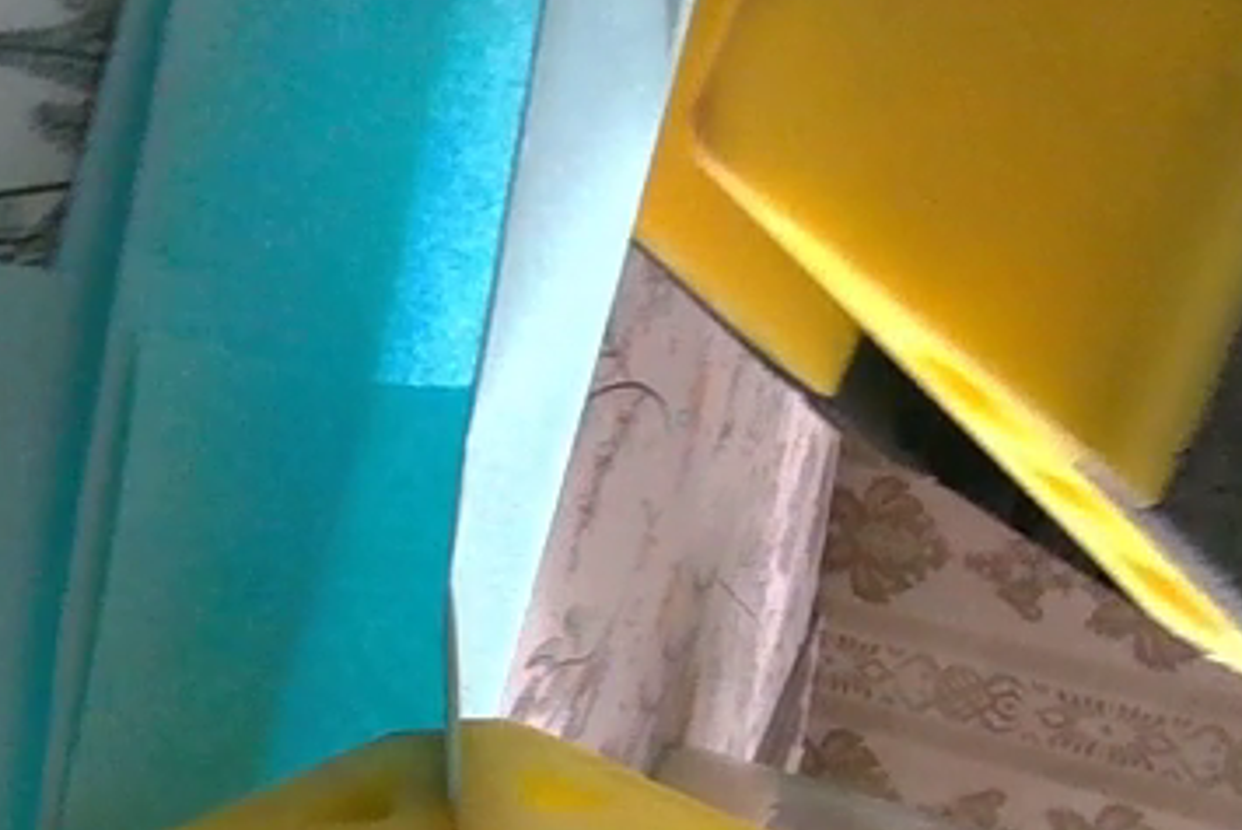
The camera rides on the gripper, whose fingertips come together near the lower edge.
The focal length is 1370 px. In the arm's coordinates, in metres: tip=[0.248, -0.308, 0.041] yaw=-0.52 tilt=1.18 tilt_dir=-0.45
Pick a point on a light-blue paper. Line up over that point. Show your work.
Light-blue paper: pixel (274, 415)
Going straight down, the gripper lands at: (192, 721)
Error right in the image ≈ 0.013 m
Error up in the image ≈ 0.020 m
Image right, in the arm's axes = (cos(yaw), sin(yaw)) = (cos(-0.52), sin(-0.52)) = (0.868, -0.497)
Image up, in the arm's axes = (-sin(yaw), cos(yaw)) = (0.497, 0.868)
Move = error right × image right + error up × image up = 0.013 × (0.868, -0.497) + 0.020 × (0.497, 0.868) = (0.021, 0.011) m
Goal = tip + move = (0.248, -0.308) + (0.021, 0.011) = (0.269, -0.297) m
Length of the move = √(0.021² + 0.011²) = 0.024 m
Lined up before moving (within 0.02 m)? 0.024 ≥ 0.02, so no
